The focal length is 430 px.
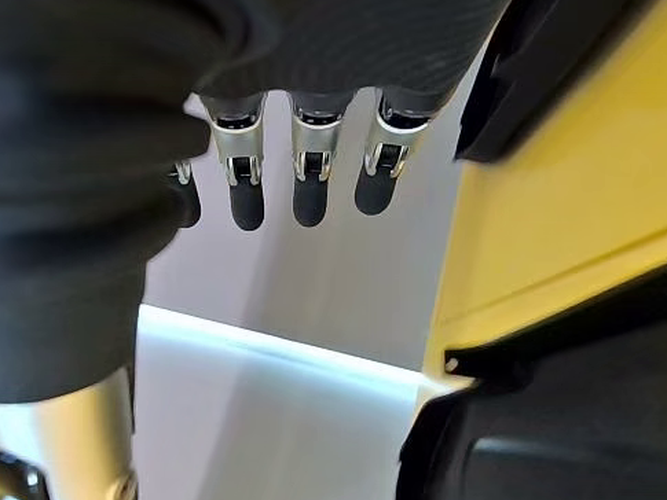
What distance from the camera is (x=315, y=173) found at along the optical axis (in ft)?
0.563

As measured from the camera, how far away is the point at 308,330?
717 mm

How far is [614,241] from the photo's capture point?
0.738 feet

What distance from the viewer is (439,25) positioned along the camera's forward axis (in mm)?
74

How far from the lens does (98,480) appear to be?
0.061 m

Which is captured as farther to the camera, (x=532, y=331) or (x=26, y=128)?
(x=532, y=331)

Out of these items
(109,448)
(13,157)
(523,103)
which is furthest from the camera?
(523,103)

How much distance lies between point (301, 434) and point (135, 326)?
66.7 centimetres

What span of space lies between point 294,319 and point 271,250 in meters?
0.128

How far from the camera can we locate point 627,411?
15.8cm

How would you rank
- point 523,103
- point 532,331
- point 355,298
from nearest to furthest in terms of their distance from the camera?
point 532,331
point 523,103
point 355,298

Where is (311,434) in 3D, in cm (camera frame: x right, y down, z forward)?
(-3.5, 29.6, 66.8)

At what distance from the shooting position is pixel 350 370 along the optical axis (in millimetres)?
696

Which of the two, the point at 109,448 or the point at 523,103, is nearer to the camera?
the point at 109,448

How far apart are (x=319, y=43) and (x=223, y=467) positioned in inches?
28.03

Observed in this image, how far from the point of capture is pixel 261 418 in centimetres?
67.3

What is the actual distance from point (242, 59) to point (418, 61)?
0.033 m

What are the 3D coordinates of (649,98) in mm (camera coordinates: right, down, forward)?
(151, -72, 232)

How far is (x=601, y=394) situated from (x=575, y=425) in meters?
0.018

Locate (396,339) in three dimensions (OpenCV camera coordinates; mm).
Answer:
(102, 148, 708)

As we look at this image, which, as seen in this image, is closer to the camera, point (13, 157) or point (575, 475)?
point (13, 157)

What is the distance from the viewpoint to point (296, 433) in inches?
26.30

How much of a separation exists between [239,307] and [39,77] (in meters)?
0.711
